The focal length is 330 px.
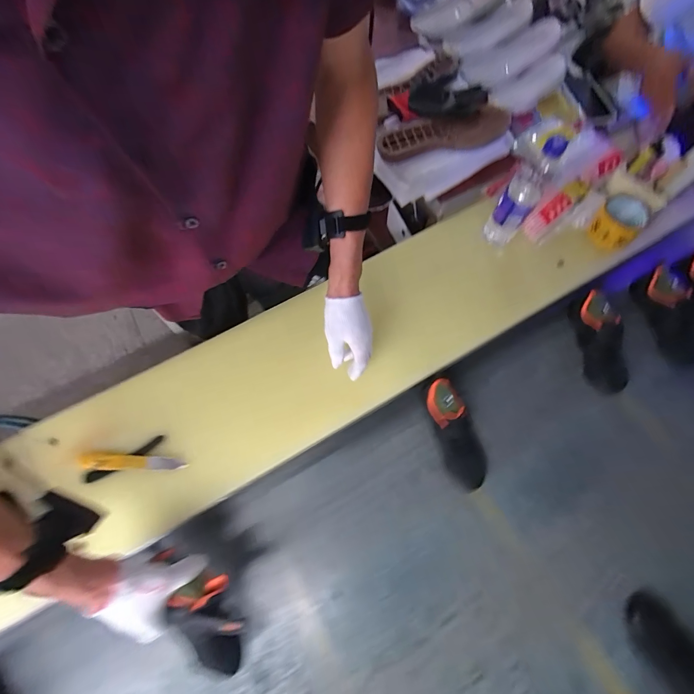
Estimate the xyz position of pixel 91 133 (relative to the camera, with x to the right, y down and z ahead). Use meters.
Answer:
(-0.140, -0.117, 0.183)

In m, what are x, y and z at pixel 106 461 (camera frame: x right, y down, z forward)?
(-0.396, 0.187, 0.547)

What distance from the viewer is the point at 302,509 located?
0.615m

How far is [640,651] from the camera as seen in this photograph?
522mm

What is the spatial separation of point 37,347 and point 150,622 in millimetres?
1422

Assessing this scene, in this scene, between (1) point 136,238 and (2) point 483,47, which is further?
(2) point 483,47

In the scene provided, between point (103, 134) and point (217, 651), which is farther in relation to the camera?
point (217, 651)

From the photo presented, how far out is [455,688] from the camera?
1.666 ft

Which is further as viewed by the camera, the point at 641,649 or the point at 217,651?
the point at 641,649

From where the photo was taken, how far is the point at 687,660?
51.0cm

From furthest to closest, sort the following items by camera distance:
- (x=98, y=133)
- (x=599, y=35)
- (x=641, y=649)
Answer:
1. (x=599, y=35)
2. (x=641, y=649)
3. (x=98, y=133)

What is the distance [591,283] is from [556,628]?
23.77 inches

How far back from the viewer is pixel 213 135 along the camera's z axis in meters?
0.245

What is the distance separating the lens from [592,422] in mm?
616

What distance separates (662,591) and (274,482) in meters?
0.677

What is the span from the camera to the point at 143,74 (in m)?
0.186

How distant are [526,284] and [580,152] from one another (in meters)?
0.330

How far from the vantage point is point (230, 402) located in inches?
27.68

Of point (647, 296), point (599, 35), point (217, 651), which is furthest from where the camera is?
point (599, 35)

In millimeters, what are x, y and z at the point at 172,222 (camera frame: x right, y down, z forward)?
(-151, -107, 288)

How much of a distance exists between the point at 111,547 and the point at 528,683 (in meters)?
0.663

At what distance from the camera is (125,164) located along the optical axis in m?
0.207

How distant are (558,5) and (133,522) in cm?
256.1
